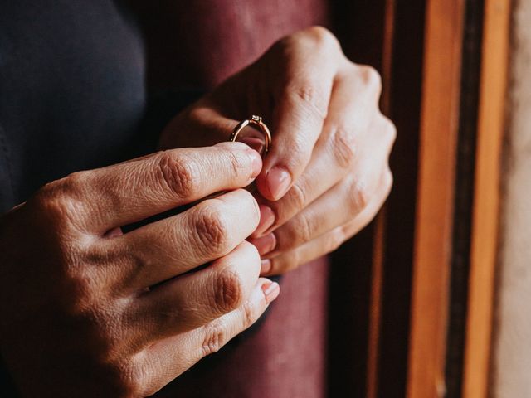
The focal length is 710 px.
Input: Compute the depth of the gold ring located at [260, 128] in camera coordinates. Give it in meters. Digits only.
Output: 0.324
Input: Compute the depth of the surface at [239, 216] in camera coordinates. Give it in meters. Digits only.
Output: 0.294
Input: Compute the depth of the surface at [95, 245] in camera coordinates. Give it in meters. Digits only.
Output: 0.279
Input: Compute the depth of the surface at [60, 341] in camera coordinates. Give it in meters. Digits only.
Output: 0.283
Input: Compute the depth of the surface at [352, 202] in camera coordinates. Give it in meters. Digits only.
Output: 0.366
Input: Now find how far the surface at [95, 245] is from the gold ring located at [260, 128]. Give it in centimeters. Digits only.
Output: 9.3
